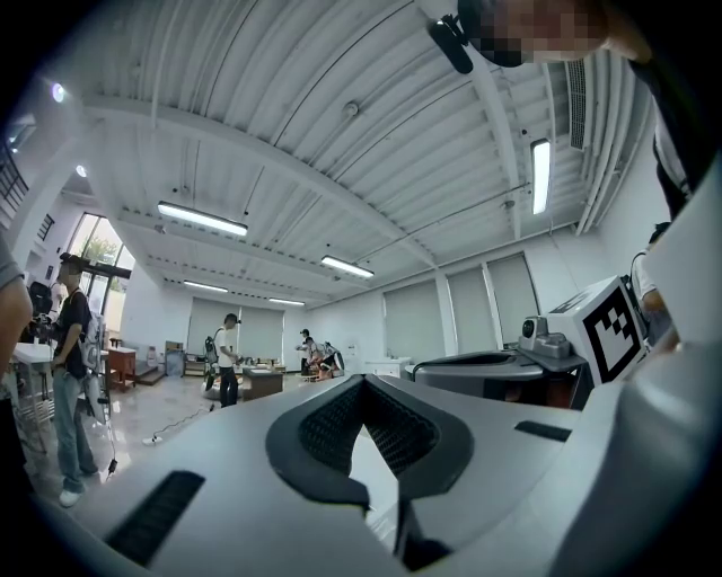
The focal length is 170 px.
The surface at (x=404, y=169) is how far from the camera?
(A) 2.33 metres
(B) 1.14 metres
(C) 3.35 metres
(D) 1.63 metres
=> D
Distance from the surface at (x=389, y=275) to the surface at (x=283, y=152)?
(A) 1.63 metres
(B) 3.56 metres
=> B
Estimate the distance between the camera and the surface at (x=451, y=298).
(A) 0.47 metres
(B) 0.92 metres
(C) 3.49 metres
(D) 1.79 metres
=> C
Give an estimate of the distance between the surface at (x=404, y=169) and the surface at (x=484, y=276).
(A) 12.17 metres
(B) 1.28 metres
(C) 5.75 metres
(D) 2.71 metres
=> D
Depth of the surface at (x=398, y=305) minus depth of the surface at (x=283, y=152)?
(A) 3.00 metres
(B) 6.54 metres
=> A
